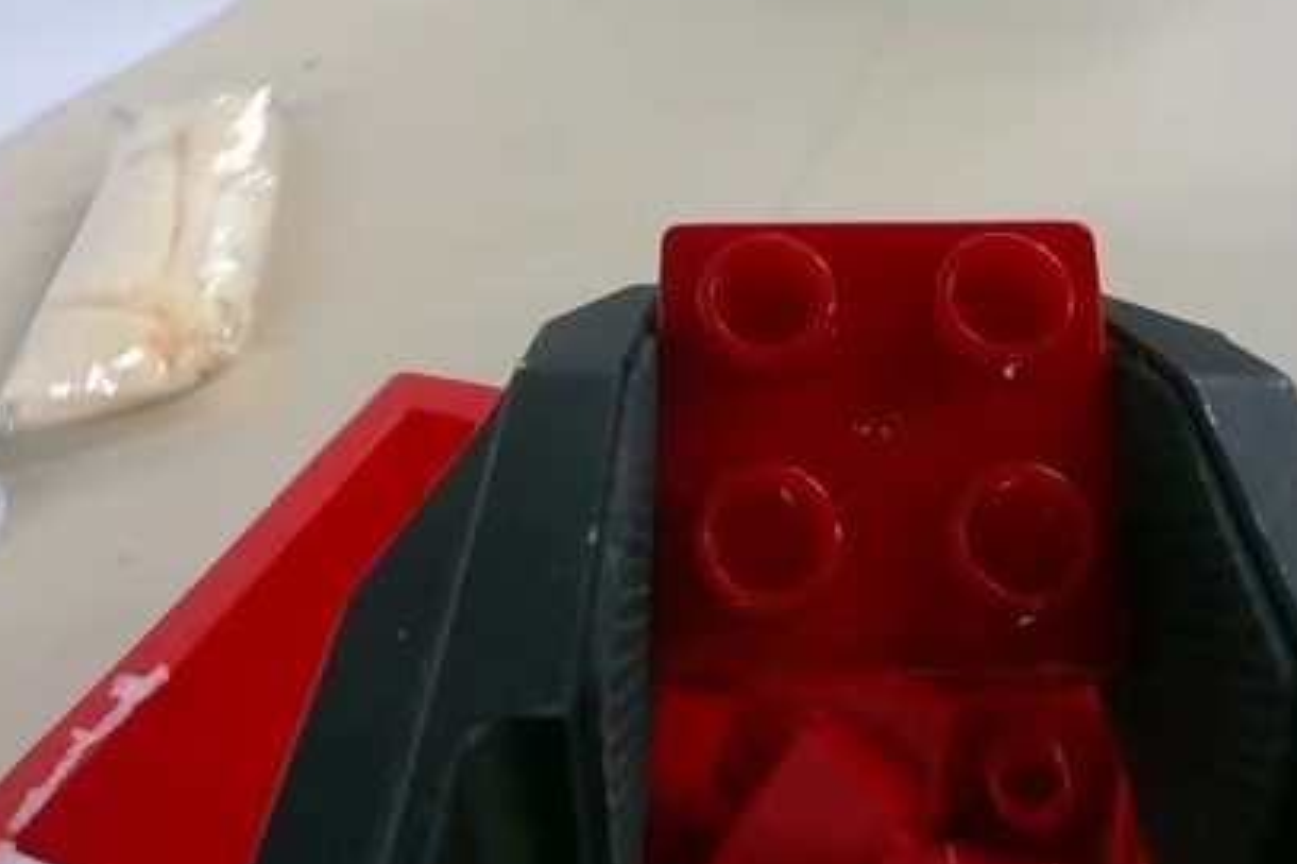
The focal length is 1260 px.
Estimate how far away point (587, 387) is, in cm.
7.8
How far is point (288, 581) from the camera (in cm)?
22.6
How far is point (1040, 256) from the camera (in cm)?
8.7
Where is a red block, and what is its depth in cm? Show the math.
Position in the image: (884, 498)
Opposite edges: (884, 227), (889, 670)
Span in pixels = sqrt((889 - 884)**2 + (670 - 227)**2) = 443 px
Real span ~ 3.0 cm
Depth = focal length * real span / span in pixels = 1260 * 3.0 / 443 = 8.5 cm
